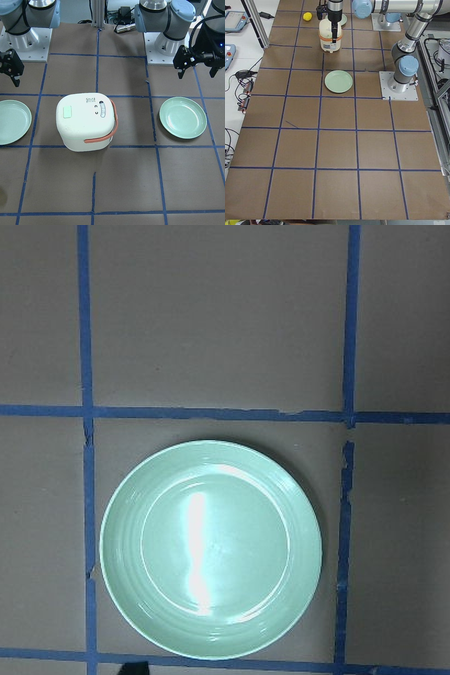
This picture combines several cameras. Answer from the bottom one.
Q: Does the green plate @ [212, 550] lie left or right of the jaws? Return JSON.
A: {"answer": "left"}
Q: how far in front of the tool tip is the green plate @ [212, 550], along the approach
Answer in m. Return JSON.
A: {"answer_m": 0.324}
